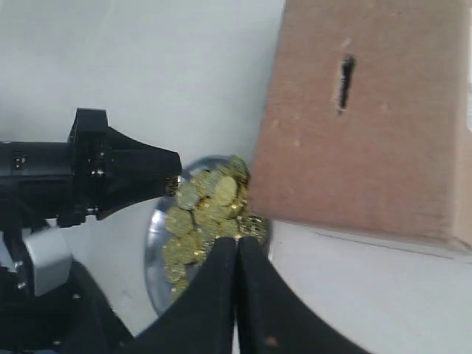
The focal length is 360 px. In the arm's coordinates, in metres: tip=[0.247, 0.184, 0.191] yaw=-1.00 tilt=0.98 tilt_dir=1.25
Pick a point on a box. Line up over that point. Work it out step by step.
Box: at (368, 132)
Going straight down, the gripper lands at: (428, 282)
Gap right in the image ≈ 0.007 m (as if seen from straight overhead; perspective puts the point's pixel left of the landing spot)
Gap up in the image ≈ 0.085 m
Image right, in the arm's axes = (cos(yaw), sin(yaw)) = (cos(-1.00), sin(-1.00)) = (0.540, -0.841)
Image up, in the arm's axes = (-sin(yaw), cos(yaw)) = (0.841, 0.540)
Move = gap right × image right + gap up × image up = 0.007 × (0.540, -0.841) + 0.085 × (0.841, 0.540) = (0.075, 0.040) m
Goal = tip + move = (0.247, 0.184) + (0.075, 0.040) = (0.322, 0.224) m
Length of the move = √(0.075² + 0.040²) = 0.085 m
Already lined up (within 0.02 m)? 0.085 ≥ 0.02, so no
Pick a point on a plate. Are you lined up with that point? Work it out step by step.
Plate: at (155, 237)
Going straight down, the gripper lands at: (428, 282)
Gap right in the image ≈ -0.314 m
Gap up in the image ≈ 0.058 m
Image right, in the arm's axes = (cos(yaw), sin(yaw)) = (cos(-1.00), sin(-1.00)) = (0.540, -0.841)
Image up, in the arm's axes = (-sin(yaw), cos(yaw)) = (0.841, 0.540)
Move = gap right × image right + gap up × image up = -0.314 × (0.540, -0.841) + 0.058 × (0.841, 0.540) = (-0.121, 0.295) m
Goal = tip + move = (0.247, 0.184) + (-0.121, 0.295) = (0.126, 0.479) m
Length of the move = √((-0.121)² + 0.295²) = 0.319 m
Lined up (within 0.02 m)? 0.319 ≥ 0.02, so no
